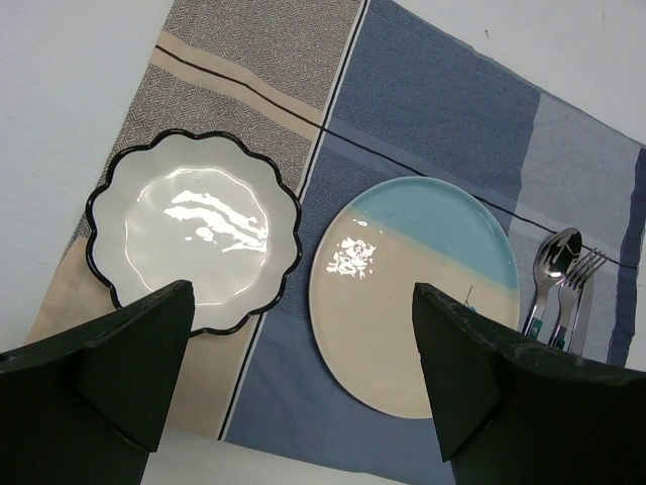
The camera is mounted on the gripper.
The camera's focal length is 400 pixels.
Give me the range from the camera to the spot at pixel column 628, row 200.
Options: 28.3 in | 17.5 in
17.5 in
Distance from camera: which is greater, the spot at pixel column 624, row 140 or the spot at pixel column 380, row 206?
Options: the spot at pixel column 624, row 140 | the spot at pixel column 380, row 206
the spot at pixel column 624, row 140
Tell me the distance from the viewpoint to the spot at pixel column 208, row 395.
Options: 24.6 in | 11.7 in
11.7 in
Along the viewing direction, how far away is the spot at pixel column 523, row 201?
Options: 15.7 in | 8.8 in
15.7 in
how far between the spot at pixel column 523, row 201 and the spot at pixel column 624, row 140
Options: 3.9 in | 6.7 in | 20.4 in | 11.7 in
6.7 in
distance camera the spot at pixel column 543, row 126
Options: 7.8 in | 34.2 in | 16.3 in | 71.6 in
16.3 in
